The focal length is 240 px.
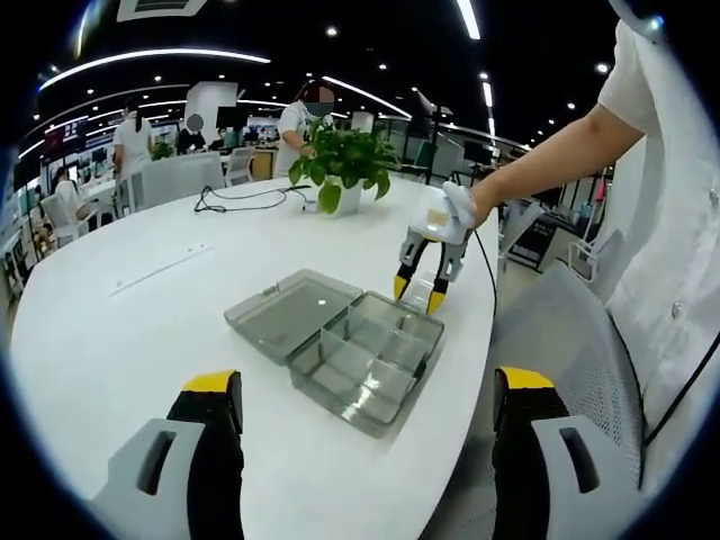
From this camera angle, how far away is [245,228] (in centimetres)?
56.2

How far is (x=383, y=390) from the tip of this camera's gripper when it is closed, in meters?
0.143

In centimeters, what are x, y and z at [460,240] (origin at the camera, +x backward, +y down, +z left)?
(-27.9, -3.6, -12.0)

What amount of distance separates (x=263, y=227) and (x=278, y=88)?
5.747 m

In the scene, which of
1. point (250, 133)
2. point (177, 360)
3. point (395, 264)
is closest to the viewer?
point (177, 360)

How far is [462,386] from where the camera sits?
24.9 centimetres

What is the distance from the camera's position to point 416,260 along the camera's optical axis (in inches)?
13.99

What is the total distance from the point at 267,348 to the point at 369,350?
0.415 ft

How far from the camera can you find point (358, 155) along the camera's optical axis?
2.018 feet

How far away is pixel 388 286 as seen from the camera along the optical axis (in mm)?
425

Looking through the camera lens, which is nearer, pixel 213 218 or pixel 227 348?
pixel 227 348

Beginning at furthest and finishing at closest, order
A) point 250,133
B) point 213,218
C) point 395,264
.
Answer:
point 250,133 → point 213,218 → point 395,264

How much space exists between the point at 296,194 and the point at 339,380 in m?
0.856

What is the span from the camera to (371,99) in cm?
455.6

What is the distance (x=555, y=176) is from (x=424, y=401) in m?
0.357

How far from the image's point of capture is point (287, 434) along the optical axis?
0.571 feet

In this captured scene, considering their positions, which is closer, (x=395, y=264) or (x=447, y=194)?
(x=447, y=194)

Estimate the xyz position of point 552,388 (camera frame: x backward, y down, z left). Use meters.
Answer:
(-0.069, 0.052, -0.082)

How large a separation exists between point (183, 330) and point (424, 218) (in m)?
0.350

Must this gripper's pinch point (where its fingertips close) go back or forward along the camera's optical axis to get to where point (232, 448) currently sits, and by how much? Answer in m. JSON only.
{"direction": "back", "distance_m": 0.063}

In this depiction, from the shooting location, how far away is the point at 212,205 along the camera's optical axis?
0.718 m

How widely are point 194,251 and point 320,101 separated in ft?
4.584

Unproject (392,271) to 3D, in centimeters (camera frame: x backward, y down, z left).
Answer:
(-47.5, 0.6, -5.4)

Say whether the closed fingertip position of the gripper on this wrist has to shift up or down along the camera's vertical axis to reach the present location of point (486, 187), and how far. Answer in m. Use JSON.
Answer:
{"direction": "up", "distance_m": 0.182}

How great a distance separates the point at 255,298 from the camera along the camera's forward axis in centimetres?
29.5

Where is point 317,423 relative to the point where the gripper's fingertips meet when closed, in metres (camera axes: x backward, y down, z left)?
(-0.076, 0.092, 0.049)

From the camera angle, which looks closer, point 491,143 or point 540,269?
point 540,269
